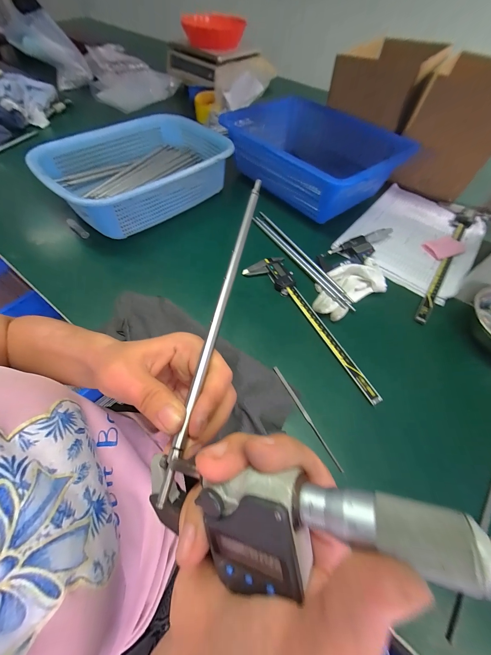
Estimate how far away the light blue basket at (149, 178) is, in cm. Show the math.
Endpoints: (49, 189), (231, 142)
Actual span ≈ 37.9 cm
Apparent span = √((231 − 49)² + (189 − 142)²) = 188 px
Focal length ≈ 240 px
Depth = focal length × actual span / apparent span = 240 × 37.9 / 188 = 48.4 cm
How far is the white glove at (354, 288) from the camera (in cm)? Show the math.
Endpoints: (313, 309), (379, 267)
Actual span ≈ 13.0 cm
Apparent span = √((379 − 313)² + (309 − 267)²) = 78 px
Depth = focal length × actual span / apparent span = 240 × 13.0 / 78 = 40.0 cm
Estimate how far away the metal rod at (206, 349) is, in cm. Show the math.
Endpoints: (261, 182), (156, 509)
Actual span ≈ 25.8 cm
Apparent span = √((261 − 156)² + (509 − 182)²) = 343 px
Depth = focal length × actual span / apparent span = 240 × 25.8 / 343 = 18.1 cm
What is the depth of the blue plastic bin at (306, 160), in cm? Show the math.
Endpoints: (219, 117), (384, 184)
Actual span ≈ 40.1 cm
Apparent span = √((384 − 219)² + (184 − 117)²) = 178 px
Depth = focal length × actual span / apparent span = 240 × 40.1 / 178 = 54.1 cm
